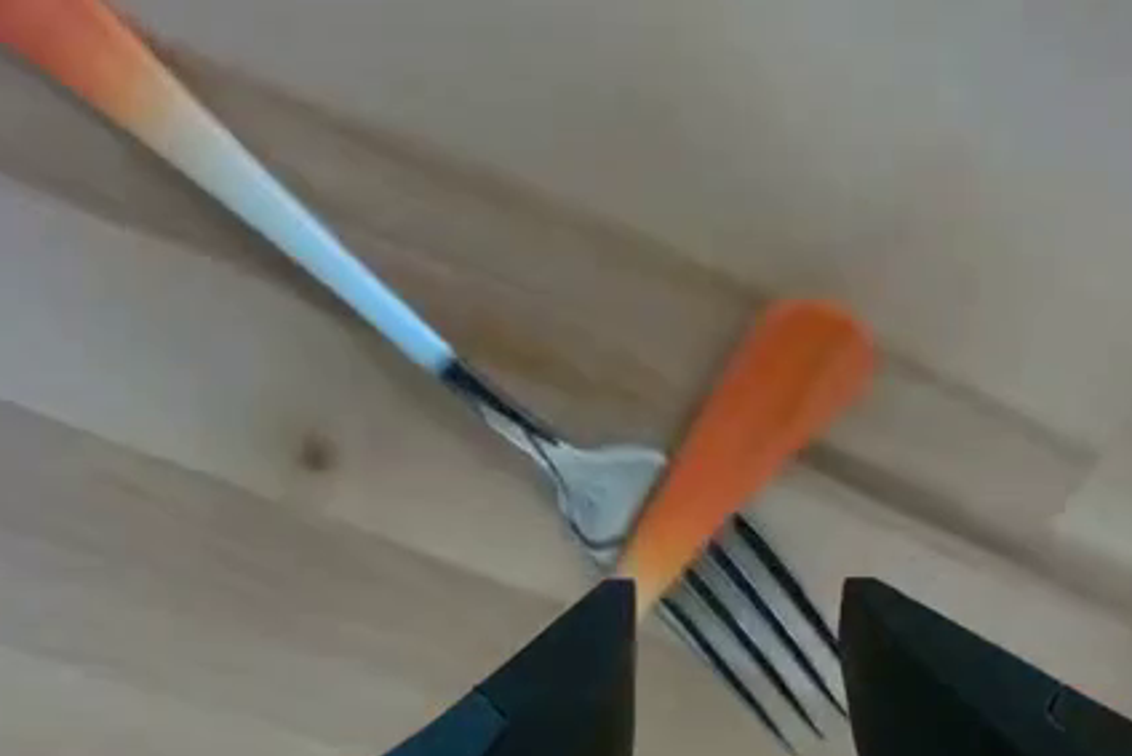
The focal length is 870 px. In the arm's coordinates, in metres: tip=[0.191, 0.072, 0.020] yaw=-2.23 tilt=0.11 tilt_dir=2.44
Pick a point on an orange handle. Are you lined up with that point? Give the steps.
Orange handle: pixel (735, 442)
Where the gripper would land: (745, 506)
Error right in the picture: about -0.002 m
Error up in the picture: about 0.011 m
Picture right, in the arm's axes = (cos(yaw), sin(yaw)) = (cos(-2.23), sin(-2.23)) = (-0.612, -0.790)
Picture up, in the arm's axes = (-sin(yaw), cos(yaw)) = (0.790, -0.612)
Move = error right * picture right + error up * picture up = -0.002 * (-0.612, -0.790) + 0.011 * (0.790, -0.612) = (0.010, -0.005) m
Target = tip + move = (0.191, 0.072) + (0.010, -0.005) = (0.201, 0.067) m
Length of the move = sqrt(0.010^2 + (-0.005)^2) = 0.011 m
Lined up (within 0.02 m)? 0.011 < 0.02, so yes
